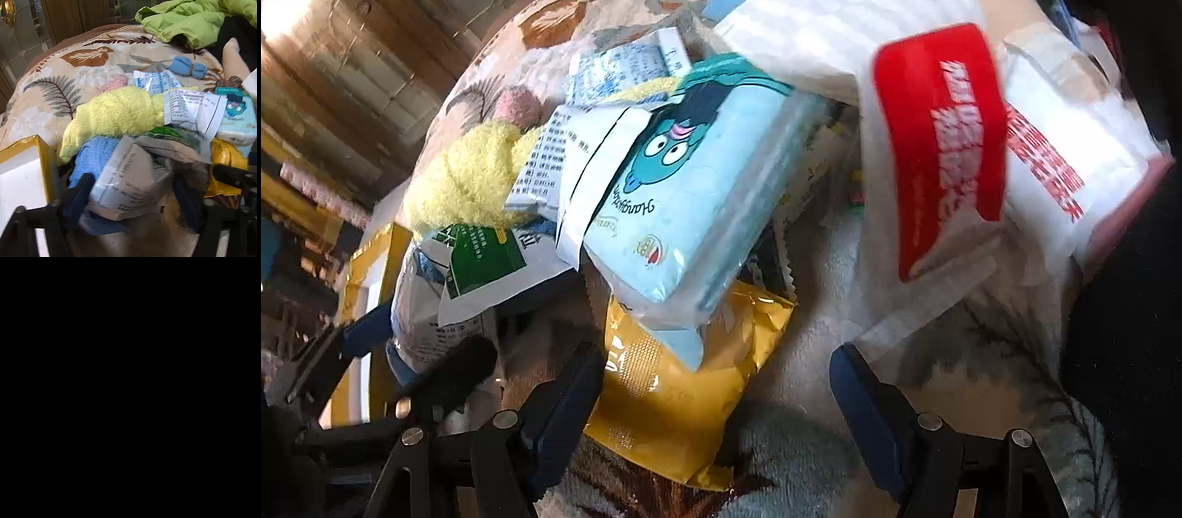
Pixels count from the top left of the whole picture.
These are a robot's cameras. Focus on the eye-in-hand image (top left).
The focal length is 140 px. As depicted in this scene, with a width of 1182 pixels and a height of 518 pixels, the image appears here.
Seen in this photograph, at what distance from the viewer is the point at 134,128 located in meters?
0.139

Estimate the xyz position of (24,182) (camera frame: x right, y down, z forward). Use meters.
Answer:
(-0.145, 0.070, 0.137)

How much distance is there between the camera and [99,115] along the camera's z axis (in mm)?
125

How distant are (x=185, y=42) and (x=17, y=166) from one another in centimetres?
49.4

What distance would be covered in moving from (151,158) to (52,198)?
0.315 ft

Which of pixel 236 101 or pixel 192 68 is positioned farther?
pixel 192 68

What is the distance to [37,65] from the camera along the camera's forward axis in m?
0.336

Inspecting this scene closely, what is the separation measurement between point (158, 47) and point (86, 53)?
0.201 meters

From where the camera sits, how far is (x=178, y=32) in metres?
0.266

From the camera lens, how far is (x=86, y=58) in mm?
295

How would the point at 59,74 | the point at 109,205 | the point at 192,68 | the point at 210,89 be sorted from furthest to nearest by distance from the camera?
the point at 59,74, the point at 192,68, the point at 210,89, the point at 109,205

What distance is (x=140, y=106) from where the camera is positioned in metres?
0.138

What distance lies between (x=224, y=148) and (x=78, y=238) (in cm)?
18.8

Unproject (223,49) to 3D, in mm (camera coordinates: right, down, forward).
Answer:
(241, -214, 247)

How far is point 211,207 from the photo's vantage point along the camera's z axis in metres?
0.059

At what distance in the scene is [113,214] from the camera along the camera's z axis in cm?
9.0

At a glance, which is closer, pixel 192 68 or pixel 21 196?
pixel 21 196
